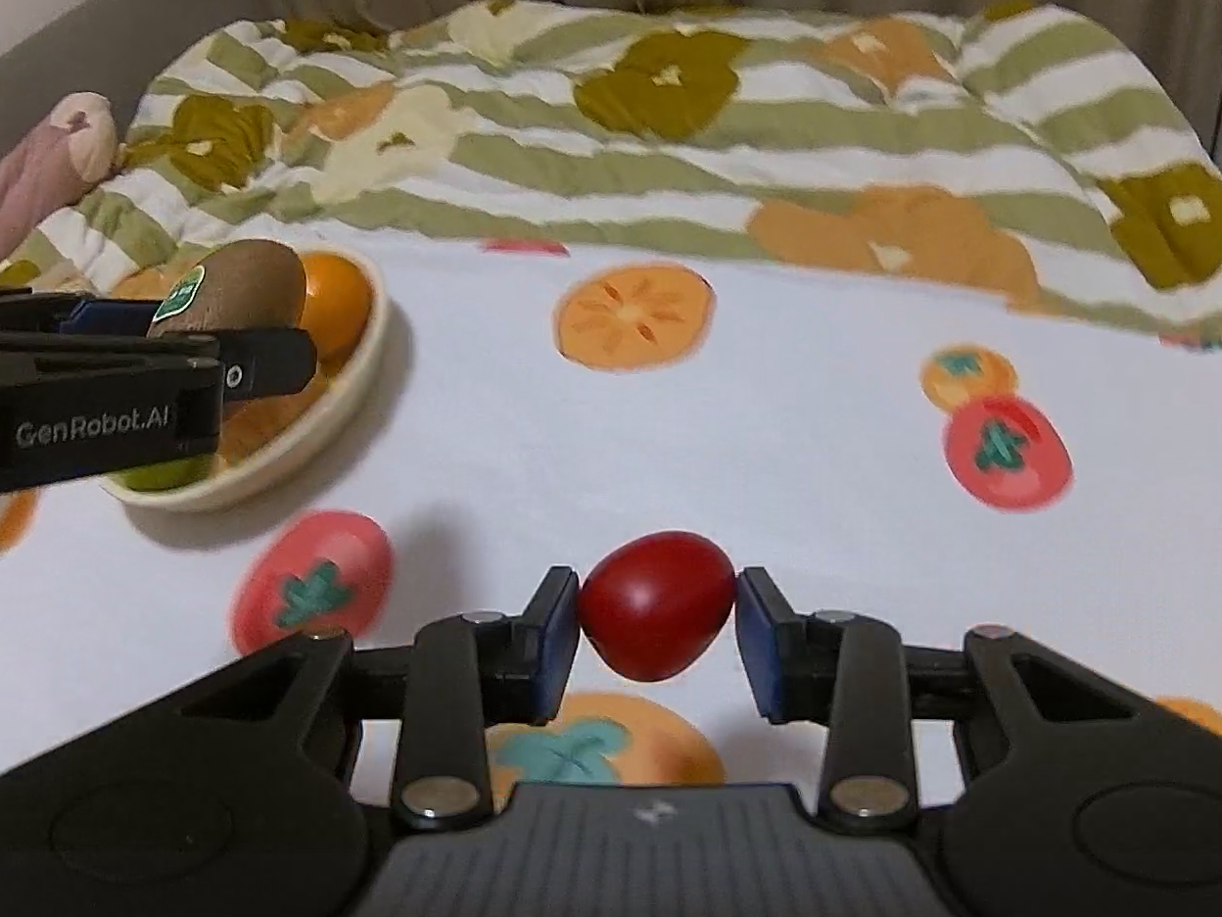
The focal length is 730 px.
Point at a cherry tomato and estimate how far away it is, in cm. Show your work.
Pixel: (652, 606)
Endpoints: (602, 657), (715, 544)
Apparent size = sqrt((715 - 602)^2 + (657 - 544)^2) = 160 px
Physical size: about 3.1 cm
Depth = focal length * physical size / apparent size = 730 * 3.1 / 160 = 14.1 cm
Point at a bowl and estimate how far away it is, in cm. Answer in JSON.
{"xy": [343, 399], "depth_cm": 32.2}
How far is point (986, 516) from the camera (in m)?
0.27
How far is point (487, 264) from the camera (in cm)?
43.5
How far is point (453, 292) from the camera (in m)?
0.41
